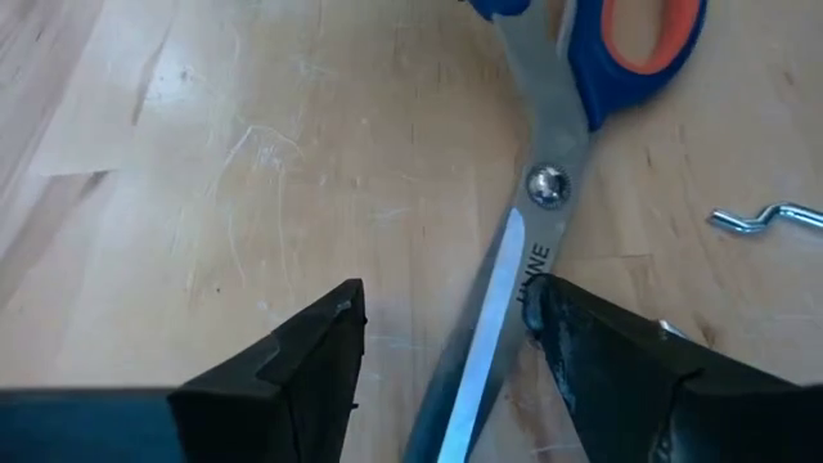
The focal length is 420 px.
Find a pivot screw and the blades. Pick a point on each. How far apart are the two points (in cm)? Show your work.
Pivot screw: at (548, 187), depth ~ 10.1 cm
Blades: at (507, 296), depth ~ 9.9 cm
Gap across the image ~ 2.8 cm
Depth gap = 10.1 - 9.9 = 0.2 cm
Total distance = sqrt(gap across the image**2 + depth gap**2) = sqrt(2.8**2 + 0.2**2) = 2.8 cm
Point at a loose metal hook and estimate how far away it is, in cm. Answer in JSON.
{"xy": [759, 220], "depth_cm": 9.6}
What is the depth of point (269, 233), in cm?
12.0
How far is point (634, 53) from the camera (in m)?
0.12
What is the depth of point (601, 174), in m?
0.11
